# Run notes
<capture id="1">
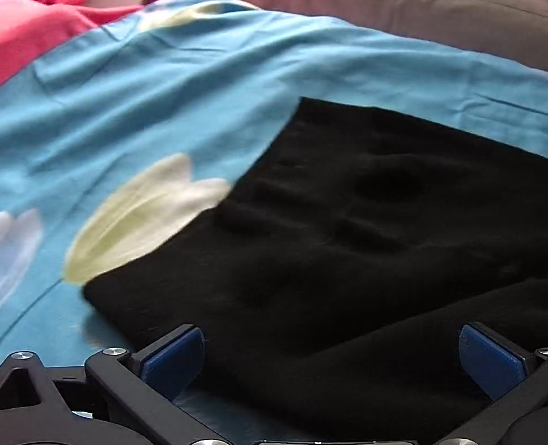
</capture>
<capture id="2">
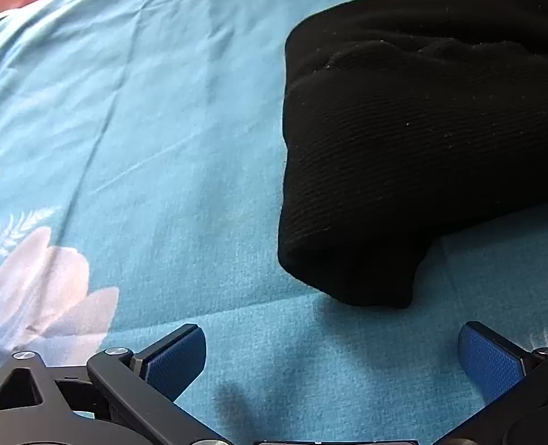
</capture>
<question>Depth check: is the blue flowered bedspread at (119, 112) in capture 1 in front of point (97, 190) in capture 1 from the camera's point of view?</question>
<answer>Nope</answer>
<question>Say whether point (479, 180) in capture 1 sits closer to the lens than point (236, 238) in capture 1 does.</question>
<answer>Nope</answer>
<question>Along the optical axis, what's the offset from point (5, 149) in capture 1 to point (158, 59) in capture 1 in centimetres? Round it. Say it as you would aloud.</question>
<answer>Eleven centimetres</answer>
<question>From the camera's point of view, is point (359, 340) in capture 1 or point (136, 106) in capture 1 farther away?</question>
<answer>Point (136, 106) in capture 1</answer>
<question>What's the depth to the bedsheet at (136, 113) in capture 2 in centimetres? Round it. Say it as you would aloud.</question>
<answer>Thirty-one centimetres</answer>
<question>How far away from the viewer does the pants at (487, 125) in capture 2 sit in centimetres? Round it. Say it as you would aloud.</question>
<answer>Fourteen centimetres</answer>
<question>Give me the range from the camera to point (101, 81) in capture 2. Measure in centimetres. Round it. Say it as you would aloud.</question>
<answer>Thirty-six centimetres</answer>
